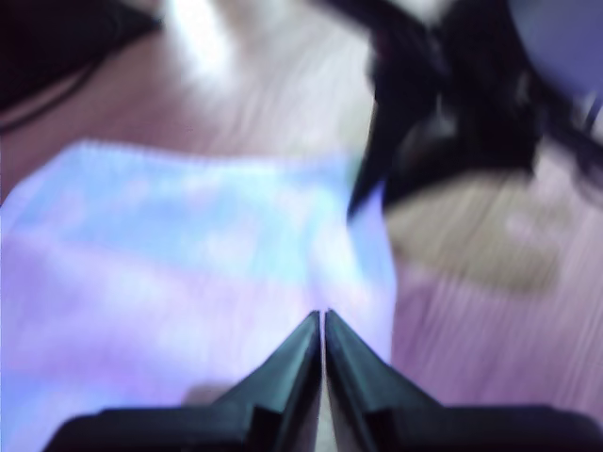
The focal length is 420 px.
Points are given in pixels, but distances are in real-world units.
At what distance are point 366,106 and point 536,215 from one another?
0.137m

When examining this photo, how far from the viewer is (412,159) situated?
0.644 feet

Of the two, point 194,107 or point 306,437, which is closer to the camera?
point 306,437

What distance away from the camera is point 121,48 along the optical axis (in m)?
0.384

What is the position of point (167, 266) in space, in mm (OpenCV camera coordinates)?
(-76, 19, 232)

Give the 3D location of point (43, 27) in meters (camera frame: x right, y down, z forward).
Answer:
(-0.250, -0.193, 0.404)

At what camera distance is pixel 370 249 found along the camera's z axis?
8.92 inches

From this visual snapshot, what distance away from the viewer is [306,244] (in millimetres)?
233

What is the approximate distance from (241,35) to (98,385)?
0.316 m

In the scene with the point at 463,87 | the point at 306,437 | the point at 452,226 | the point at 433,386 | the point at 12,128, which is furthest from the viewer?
the point at 12,128

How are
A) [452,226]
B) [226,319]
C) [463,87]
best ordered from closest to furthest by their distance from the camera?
[463,87] < [226,319] < [452,226]

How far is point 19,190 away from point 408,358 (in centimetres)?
24.5

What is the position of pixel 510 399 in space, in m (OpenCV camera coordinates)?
(0.084, 0.070, 0.178)

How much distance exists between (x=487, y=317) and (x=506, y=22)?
0.127 meters

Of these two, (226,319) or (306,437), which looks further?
(226,319)

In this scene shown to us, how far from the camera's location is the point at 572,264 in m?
0.216

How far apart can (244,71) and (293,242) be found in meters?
0.182

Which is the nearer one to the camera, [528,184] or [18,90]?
[528,184]

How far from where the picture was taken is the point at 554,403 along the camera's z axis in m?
0.176

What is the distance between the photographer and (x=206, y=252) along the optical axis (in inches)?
9.27

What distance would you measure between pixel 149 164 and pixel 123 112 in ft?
0.224

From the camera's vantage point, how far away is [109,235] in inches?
9.75

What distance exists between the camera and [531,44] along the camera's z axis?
0.141m
